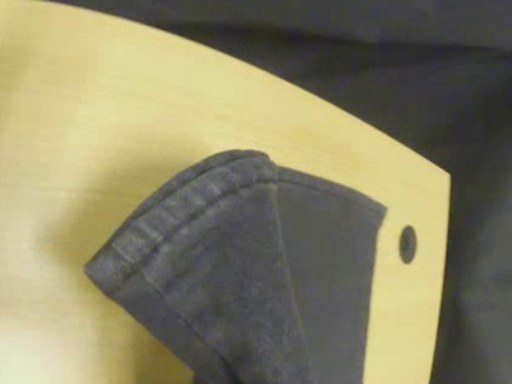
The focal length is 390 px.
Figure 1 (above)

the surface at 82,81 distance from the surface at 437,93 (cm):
101.1
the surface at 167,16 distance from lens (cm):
99.0
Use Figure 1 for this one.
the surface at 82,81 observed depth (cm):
25.7
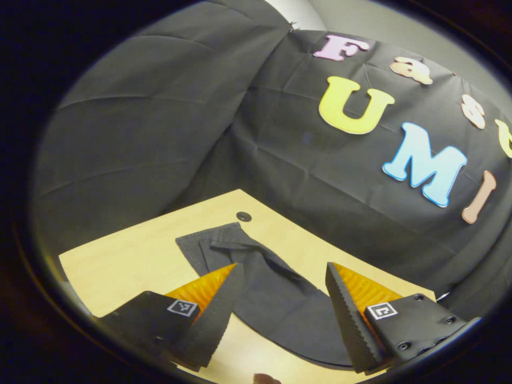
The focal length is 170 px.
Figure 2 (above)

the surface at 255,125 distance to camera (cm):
100.2
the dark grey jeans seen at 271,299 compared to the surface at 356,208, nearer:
dark grey jeans seen at 271,299
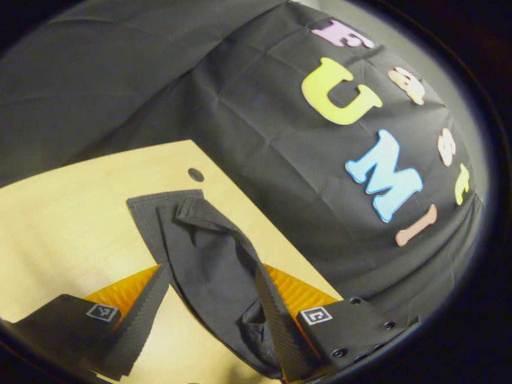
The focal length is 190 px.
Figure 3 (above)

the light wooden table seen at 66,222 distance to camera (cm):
17.1
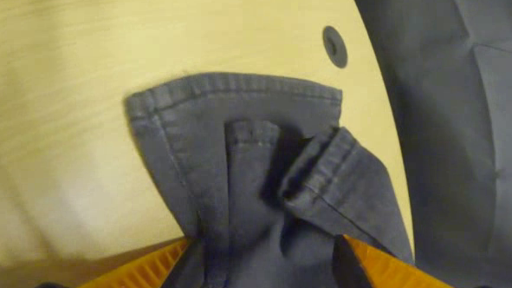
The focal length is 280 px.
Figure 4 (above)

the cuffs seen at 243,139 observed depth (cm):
18.4
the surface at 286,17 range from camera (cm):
26.7
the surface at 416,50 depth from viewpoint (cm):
53.2
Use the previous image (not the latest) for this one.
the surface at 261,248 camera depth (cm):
54.6
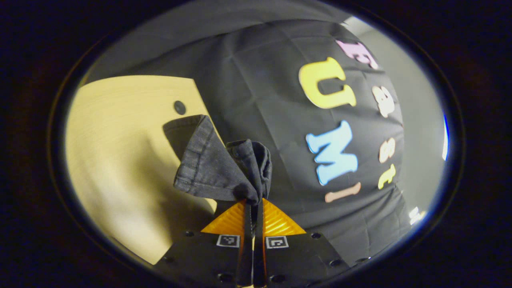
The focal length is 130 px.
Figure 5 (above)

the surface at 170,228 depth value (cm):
18.2
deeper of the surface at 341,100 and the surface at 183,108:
surface at 341,100
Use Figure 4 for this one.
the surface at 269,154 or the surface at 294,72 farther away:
surface at 294,72
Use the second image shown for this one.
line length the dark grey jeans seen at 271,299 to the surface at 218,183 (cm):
105.7
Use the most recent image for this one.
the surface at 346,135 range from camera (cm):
63.4
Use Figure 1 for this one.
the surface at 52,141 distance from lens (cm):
23.9
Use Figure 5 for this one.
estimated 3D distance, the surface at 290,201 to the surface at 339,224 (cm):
59.1
